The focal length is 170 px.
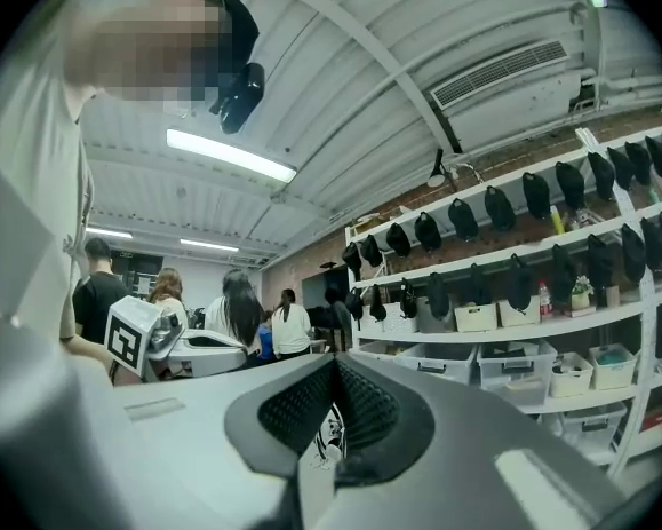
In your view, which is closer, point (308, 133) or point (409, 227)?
point (409, 227)

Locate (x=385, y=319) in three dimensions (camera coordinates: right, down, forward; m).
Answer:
(0.405, 0.406, 1.208)

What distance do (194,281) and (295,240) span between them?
3.137 meters

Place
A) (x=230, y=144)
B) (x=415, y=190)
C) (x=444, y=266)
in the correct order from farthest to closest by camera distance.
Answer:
(x=415, y=190), (x=230, y=144), (x=444, y=266)

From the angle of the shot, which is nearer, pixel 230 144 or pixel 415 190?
pixel 230 144

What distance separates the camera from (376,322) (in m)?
1.228

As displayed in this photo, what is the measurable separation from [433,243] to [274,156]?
1.828m

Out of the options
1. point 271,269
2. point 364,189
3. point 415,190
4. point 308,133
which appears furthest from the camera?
point 271,269

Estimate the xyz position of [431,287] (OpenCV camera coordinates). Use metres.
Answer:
(0.584, 0.131, 0.911)

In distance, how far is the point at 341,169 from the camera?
6.734 ft

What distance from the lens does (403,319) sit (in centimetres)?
109.8

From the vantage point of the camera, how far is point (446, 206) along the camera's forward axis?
38.01 inches

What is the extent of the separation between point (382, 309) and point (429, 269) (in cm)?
43.9

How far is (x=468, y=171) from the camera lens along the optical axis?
4.340ft

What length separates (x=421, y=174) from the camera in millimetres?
1596

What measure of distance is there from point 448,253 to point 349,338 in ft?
5.266

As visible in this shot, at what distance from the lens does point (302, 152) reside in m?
1.728

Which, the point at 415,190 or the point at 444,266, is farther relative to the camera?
the point at 415,190

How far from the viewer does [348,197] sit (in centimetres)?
261.4

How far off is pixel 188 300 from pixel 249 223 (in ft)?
9.718

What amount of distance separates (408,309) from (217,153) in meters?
1.936

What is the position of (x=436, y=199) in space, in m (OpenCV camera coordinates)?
(1.100, -0.694, 1.590)

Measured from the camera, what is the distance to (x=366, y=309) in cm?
137.2
